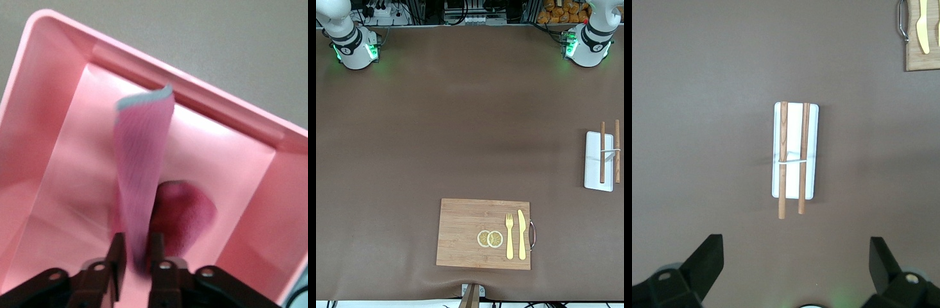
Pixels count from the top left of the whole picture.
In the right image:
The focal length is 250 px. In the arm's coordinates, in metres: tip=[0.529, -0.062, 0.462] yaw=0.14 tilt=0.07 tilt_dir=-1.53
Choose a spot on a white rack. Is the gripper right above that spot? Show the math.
White rack: pixel (795, 150)
Spot straight below the gripper: (809, 154)
Error right in the picture ≈ -0.030 m
Error up in the picture ≈ 0.015 m
Picture right, in the arm's axes = (cos(yaw), sin(yaw)) = (cos(0.14), sin(0.14)) = (0.990, 0.140)
Picture up, in the arm's axes = (-sin(yaw), cos(yaw)) = (-0.140, 0.990)
Move = error right × picture right + error up × picture up = -0.030 × (0.990, 0.140) + 0.015 × (-0.140, 0.990) = (-0.032, 0.011) m
Goal = tip + move = (0.529, -0.062) + (-0.032, 0.011) = (0.497, -0.051) m
Length of the move = √((-0.032)² + 0.011²) = 0.034 m
Lined up (within 0.02 m)? 0.034 ≥ 0.02, so no
